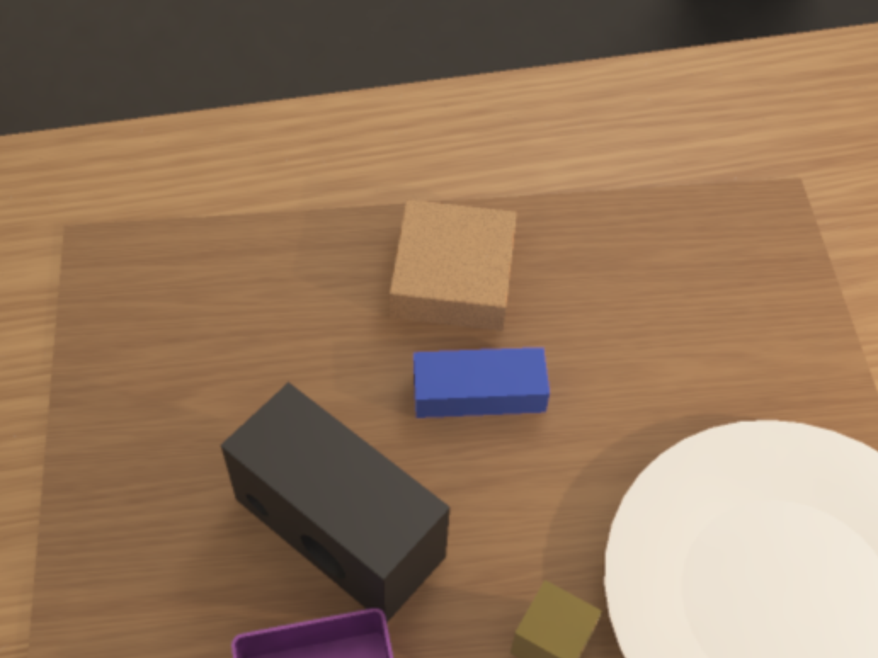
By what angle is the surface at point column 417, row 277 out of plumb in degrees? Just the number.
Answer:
90
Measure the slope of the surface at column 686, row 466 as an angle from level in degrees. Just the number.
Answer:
20
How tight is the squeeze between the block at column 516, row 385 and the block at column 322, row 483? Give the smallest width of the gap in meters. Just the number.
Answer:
0.06
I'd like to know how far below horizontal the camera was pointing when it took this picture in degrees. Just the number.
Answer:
56
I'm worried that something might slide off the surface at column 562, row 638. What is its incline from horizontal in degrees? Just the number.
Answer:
0
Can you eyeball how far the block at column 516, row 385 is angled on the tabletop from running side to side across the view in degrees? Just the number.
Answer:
4
